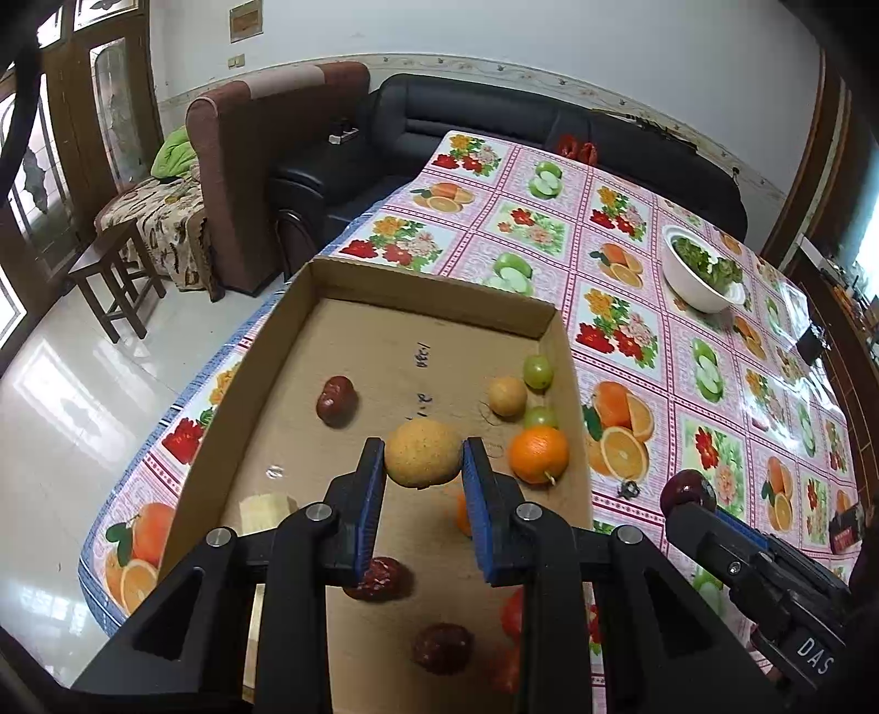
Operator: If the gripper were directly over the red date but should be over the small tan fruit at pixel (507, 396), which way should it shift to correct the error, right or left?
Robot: right
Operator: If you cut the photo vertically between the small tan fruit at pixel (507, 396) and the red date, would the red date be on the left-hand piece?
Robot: yes
